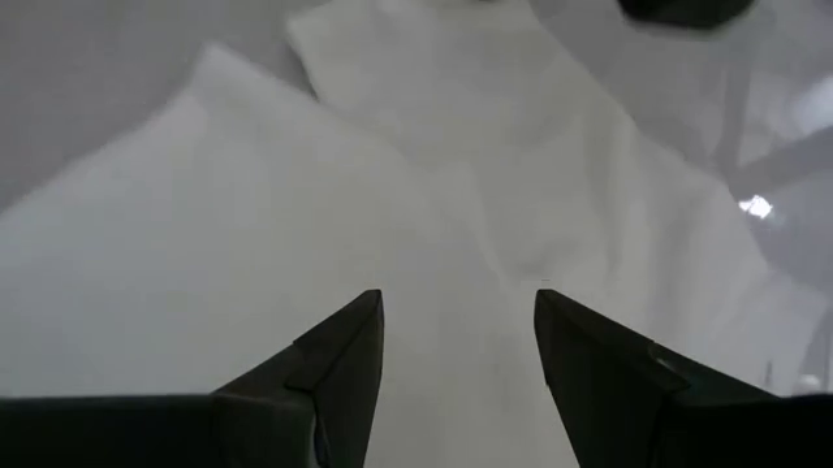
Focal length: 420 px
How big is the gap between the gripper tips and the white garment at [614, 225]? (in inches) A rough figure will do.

6 inches

